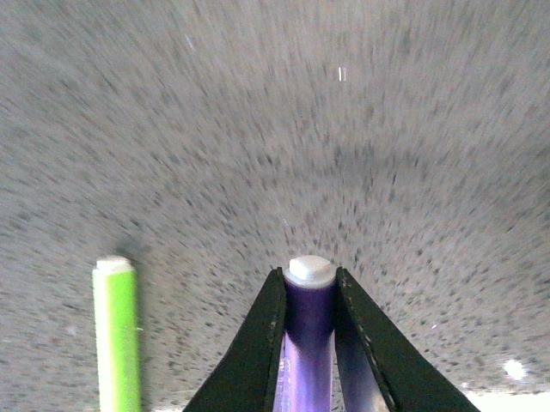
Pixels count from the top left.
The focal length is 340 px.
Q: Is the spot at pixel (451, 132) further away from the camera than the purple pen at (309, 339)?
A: yes
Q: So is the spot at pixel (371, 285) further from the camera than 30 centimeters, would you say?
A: no
